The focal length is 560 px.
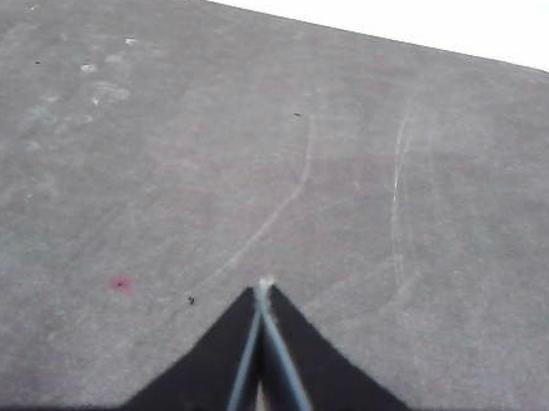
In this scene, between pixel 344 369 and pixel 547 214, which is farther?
pixel 547 214

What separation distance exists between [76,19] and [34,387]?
1.461 ft

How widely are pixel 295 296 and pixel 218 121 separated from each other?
0.196 metres

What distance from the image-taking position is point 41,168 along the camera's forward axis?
0.353 meters

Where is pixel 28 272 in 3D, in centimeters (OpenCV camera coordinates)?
(-12.2, 3.4, 28.0)

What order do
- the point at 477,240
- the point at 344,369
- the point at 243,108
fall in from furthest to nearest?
the point at 243,108 > the point at 477,240 > the point at 344,369

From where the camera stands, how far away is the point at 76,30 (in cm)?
54.7

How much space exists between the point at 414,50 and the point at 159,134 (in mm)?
431

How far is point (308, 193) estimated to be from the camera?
0.393m

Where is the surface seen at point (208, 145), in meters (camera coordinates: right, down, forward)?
(-0.049, -0.045, 0.417)

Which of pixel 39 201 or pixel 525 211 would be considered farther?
pixel 525 211

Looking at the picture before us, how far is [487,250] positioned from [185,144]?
0.222m

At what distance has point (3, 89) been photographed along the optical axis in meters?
0.425

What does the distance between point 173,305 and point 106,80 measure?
26.2 centimetres

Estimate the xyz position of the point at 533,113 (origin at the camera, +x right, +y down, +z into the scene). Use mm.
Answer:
(280, -101, 617)

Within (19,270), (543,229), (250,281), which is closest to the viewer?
(19,270)

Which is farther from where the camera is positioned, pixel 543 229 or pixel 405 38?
pixel 405 38

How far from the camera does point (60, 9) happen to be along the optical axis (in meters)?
0.584

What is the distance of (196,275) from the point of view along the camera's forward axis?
11.95 inches

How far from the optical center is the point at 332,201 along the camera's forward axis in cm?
39.0

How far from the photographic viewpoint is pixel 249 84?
20.80 inches

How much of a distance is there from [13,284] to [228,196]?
0.470ft

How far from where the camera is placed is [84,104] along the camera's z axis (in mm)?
431
